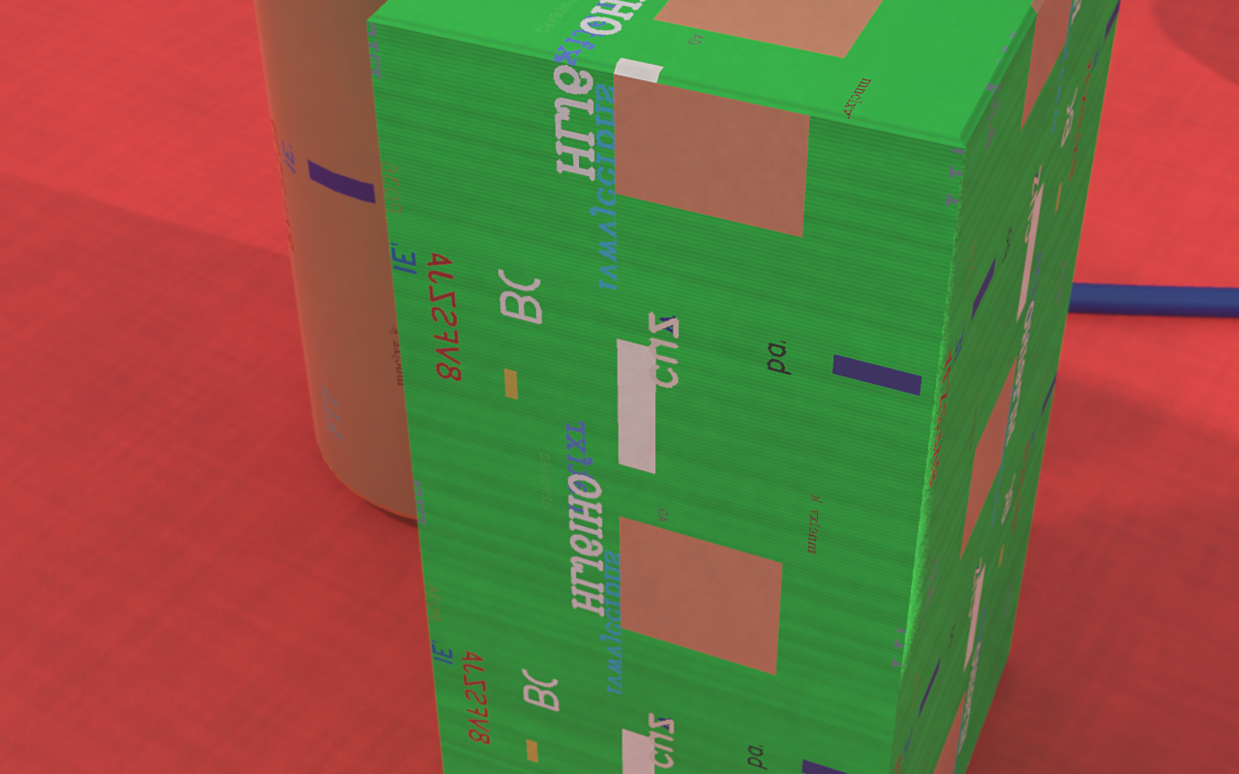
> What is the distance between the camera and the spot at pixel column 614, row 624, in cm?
24.5
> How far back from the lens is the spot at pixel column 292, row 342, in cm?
41.8
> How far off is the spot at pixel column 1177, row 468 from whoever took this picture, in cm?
38.5
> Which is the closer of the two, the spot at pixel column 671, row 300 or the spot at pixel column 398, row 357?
spot at pixel column 671, row 300
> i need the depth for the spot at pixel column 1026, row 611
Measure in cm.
35.5
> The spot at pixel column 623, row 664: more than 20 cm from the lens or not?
yes
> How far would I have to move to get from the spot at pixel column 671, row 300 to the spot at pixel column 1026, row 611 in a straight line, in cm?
16.9
